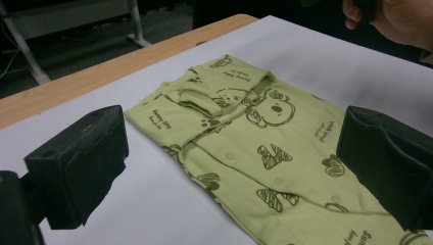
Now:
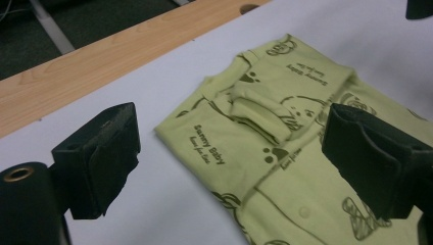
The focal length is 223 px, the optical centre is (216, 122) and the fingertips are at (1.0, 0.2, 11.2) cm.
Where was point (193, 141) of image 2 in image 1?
[151, 119]
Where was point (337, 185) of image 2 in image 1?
[255, 139]
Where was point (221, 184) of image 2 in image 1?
[168, 140]
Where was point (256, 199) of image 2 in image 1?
[195, 150]
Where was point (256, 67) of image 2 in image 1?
[201, 74]
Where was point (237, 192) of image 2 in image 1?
[178, 142]
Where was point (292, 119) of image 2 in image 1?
[221, 100]
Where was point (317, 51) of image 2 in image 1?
[246, 63]
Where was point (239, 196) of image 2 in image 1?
[180, 144]
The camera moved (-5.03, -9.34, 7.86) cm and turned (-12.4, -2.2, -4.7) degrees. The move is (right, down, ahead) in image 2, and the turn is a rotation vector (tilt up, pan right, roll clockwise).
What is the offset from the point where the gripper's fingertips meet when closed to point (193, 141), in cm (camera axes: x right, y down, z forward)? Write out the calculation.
Same point in image 1: (151, 119)
Lens distortion: small
Corrected for the turn = (151, 119) rotated by (12.4, 2.2, 4.7) degrees = (161, 65)
Parallax in y = 65 - 141 = -76 px
Pixels from centre = 65 - 122 = -57 px
Depth = (focal length · move down - pixels from centre · move ahead) / parallax = (223 · (-9.34) - (-57) · 7.86) / (-76) = (-2082.82 - (-448.02)) / (-76) = -1634.8 / (-76) = 21.5 cm
Right of the camera = (x - centre x) · depth / focal length = (193 - 216) · 21.5 / 223 = -2.2 cm
Down from the camera = (y - centre y) · depth / focal length = (141 - 122) · 21.5 / 223 = 1.8 cm
Offset = (right, down, depth) - fingertips = (-2.2, 1.8, 21.5) - (1.0, 0.2, 11.2) = (-3.2, 1.6, 10.3) cm
Between the fingers? no
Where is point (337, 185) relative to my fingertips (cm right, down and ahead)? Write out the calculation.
Same point in image 1: (255, 139)
Lens distortion: small
Corrected for the turn = (255, 139) rotated by (12.4, 2.2, 4.7) degrees = (265, 94)
Parallax in y = 94 - 185 = -91 px
Pixels from centre = 94 - 122 = -28 px
Depth = (focal length · move down - pixels from centre · move ahead) / parallax = (223 · (-9.34) - (-28) · 7.86) / (-91) = (-2082.82 - (-220.08)) / (-91) = -1862.74 / (-91) = 20.5 cm
Right of the camera = (x - centre x) · depth / focal length = (337 - 216) · 20.5 / 223 = 11.1 cm
Down from the camera = (y - centre y) · depth / focal length = (185 - 122) · 20.5 / 223 = 5.8 cm
Offset = (right, down, depth) - fingertips = (11.1, 5.8, 20.5) - (1.0, 0.2, 11.2) = (10.1, 5.6, 9.3) cm
Between the fingers? no
